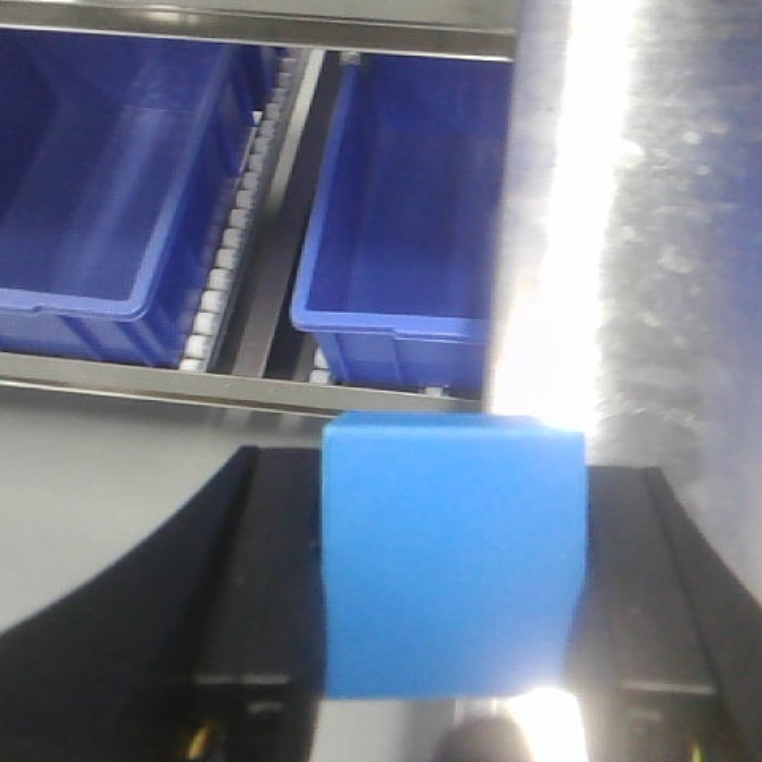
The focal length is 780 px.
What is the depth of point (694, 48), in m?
0.388
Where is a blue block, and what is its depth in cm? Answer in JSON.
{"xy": [451, 554], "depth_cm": 10.0}
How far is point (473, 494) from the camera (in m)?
0.098
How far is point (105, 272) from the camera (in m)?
0.987
